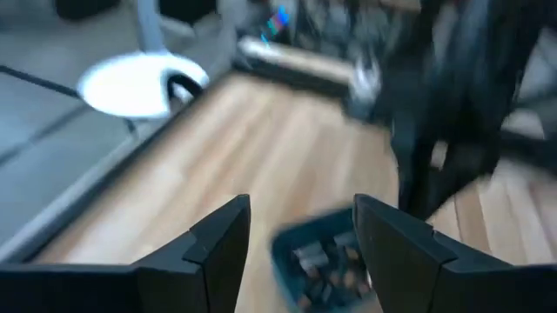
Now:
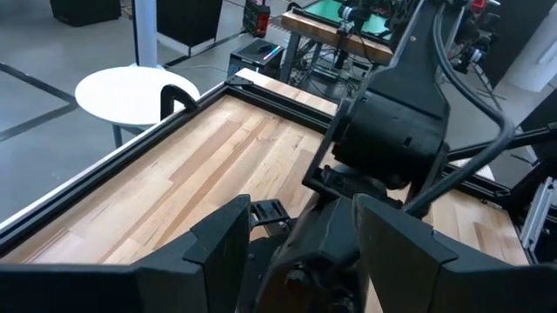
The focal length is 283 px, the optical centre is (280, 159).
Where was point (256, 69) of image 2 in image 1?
[263, 39]
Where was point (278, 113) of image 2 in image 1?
[291, 84]
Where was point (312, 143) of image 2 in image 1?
[332, 115]
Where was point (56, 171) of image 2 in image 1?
[81, 169]
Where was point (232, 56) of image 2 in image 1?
[237, 29]
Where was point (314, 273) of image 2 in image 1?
moved
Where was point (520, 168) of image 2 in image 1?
out of view
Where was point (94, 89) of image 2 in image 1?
[99, 84]
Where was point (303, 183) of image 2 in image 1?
moved
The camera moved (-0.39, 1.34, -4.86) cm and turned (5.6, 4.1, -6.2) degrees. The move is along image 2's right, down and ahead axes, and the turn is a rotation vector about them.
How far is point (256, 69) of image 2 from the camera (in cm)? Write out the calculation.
In image 1: (263, 39)
Lens distortion: small
With the camera's turn undone = (263, 39) rotated by (-5.6, -4.1, 6.2) degrees = (255, 68)
Shift in x = 255 - 256 = -1 px, too small to triangulate
Depth by eye ~ 178.6 cm
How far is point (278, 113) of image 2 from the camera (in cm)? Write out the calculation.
In image 1: (291, 84)
Lens distortion: small
With the camera's turn undone = (291, 84) rotated by (-5.6, -4.1, 6.2) degrees = (277, 113)
Shift in x = 277 - 278 = -1 px, too small to triangulate
Depth by eye ~ 71.5 cm
